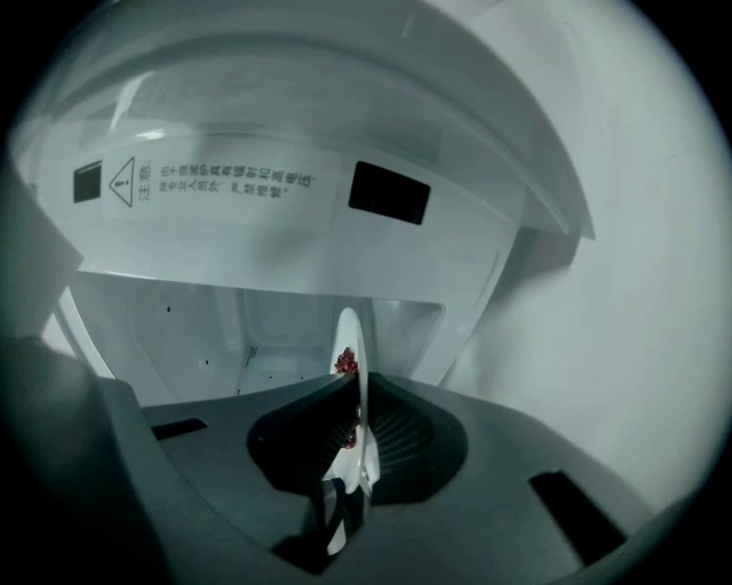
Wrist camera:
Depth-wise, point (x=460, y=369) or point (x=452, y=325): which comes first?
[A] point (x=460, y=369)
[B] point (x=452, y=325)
[B]
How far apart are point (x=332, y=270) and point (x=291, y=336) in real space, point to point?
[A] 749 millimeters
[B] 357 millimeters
[B]
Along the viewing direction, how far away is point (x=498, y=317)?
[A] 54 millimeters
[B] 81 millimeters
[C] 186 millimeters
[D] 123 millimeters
[B]
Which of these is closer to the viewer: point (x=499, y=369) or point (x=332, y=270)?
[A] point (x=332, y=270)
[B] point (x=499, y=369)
[A]
